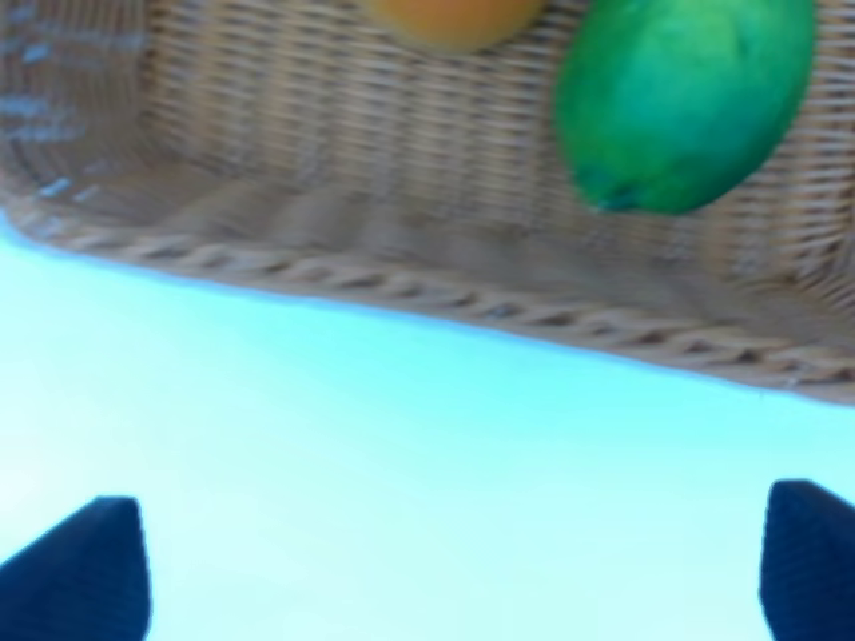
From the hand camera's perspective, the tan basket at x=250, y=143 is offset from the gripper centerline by 1.1 inches up.
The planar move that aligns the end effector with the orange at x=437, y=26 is 0.0 inches to the left and 2.6 inches up.
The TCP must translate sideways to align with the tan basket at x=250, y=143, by 2.4 inches to the left.
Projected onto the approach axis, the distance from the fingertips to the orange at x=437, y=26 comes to 5.6 inches.
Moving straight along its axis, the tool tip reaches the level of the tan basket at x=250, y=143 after 6.7 inches.
